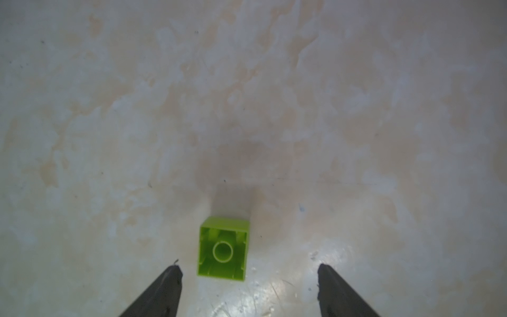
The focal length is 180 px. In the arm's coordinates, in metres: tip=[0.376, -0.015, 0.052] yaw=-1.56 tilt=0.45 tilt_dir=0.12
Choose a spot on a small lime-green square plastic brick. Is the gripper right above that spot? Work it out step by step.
Small lime-green square plastic brick: pixel (223, 249)
Where the gripper would land: (253, 237)
Gap right in the image ≈ -0.021 m
Gap up in the image ≈ -0.002 m
Image right, in the arm's axes = (cos(yaw), sin(yaw)) = (cos(-1.56), sin(-1.56)) = (0.011, -1.000)
Image up, in the arm's axes = (-sin(yaw), cos(yaw)) = (1.000, 0.011)
Move = gap right × image right + gap up × image up = -0.021 × (0.011, -1.000) + (-0.002) × (1.000, 0.011) = (-0.002, 0.021) m
New position = tip + move = (0.376, -0.015) + (-0.002, 0.021) = (0.374, 0.006) m
Length of the move = √((-0.002)² + 0.021²) = 0.021 m
Lined up (within 0.02 m)? 0.021 ≥ 0.02, so no
